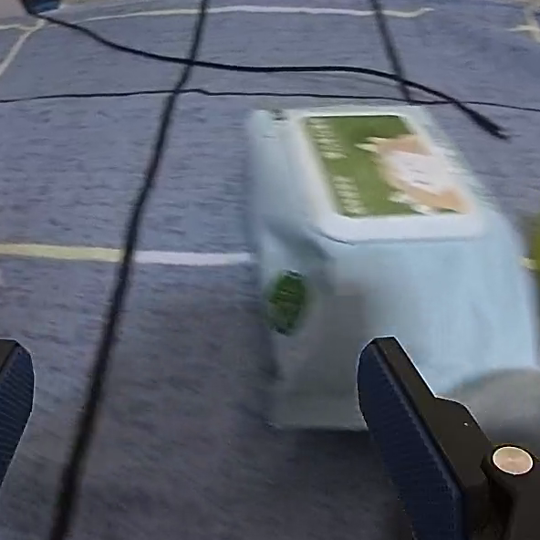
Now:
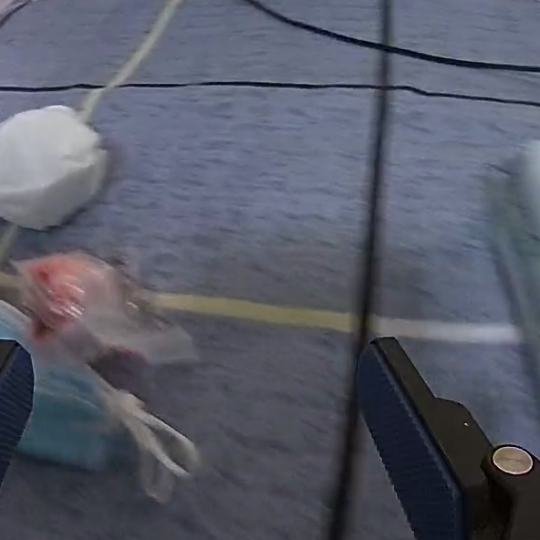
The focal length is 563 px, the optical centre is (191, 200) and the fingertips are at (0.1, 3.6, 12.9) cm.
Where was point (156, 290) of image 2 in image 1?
out of view
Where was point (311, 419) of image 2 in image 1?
[83, 321]
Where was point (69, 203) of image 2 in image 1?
out of view
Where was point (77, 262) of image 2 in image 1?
out of view
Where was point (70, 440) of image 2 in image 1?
out of view
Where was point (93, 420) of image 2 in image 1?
out of view
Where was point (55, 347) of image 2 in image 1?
out of view
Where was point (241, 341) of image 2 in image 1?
[36, 272]
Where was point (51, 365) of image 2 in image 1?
out of view
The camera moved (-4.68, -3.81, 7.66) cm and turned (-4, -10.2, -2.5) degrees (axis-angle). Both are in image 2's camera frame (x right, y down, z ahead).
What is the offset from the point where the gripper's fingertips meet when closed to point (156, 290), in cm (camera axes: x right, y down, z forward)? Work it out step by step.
In image 1: out of view, so can't triangulate
Depth by eye ~ 22.6 cm
Right of the camera = (x - centre x) * depth / focal length = (156 - 191) * 22.6 / 563 = -1.4 cm
Down from the camera = (y - centre y) * depth / focal length = (290 - 200) * 22.6 / 563 = 3.6 cm
From the fingertips = (right, down, depth) - fingertips = (-1.4, 3.6, 22.6) - (0.1, 3.6, 12.9) = (-1.5, 0.0, 9.7) cm
Would the fingertips close on that exact spot? no
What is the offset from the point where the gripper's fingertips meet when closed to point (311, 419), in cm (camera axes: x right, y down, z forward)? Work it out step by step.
In image 1: (83, 321)
Lens distortion: too large to triangulate
Depth by eye ~ 17.4 cm
Right of the camera ~ 4.0 cm
Down from the camera ~ 7.3 cm
From the fingertips = (right, down, depth) - fingertips = (4.0, 7.3, 17.4) - (0.1, 3.6, 12.9) = (3.9, 3.7, 4.5) cm
Would the fingertips close on that exact spot? no
